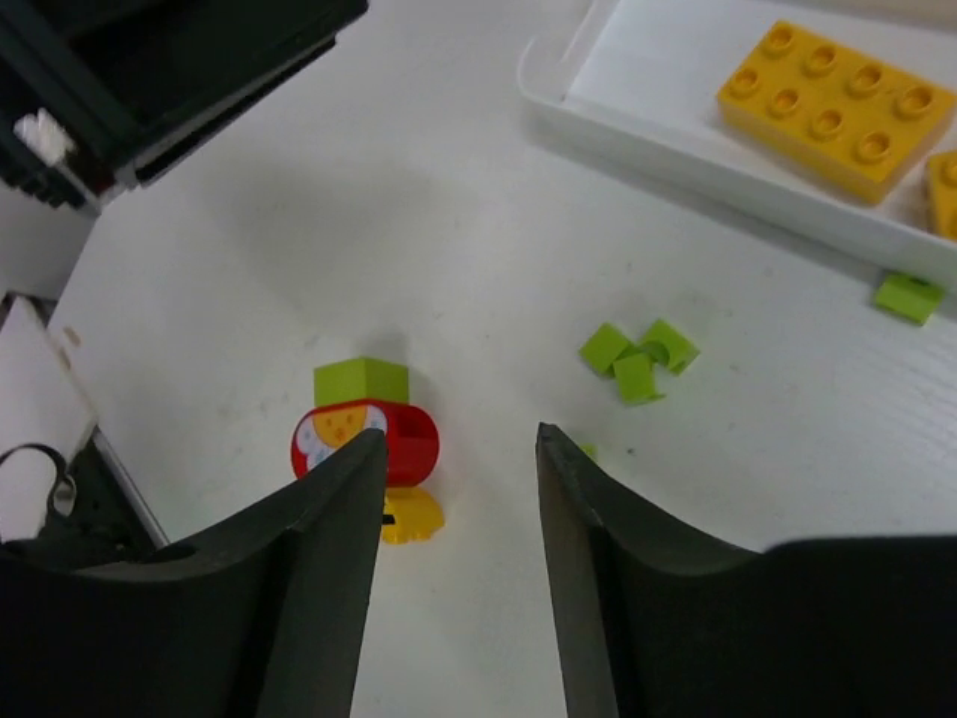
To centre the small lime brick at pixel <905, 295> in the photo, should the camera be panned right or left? right
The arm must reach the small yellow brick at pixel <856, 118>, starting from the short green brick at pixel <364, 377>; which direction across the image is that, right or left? right
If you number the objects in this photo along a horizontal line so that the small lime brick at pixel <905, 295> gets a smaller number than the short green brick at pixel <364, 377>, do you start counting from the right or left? right
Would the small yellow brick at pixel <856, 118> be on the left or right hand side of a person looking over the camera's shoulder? right
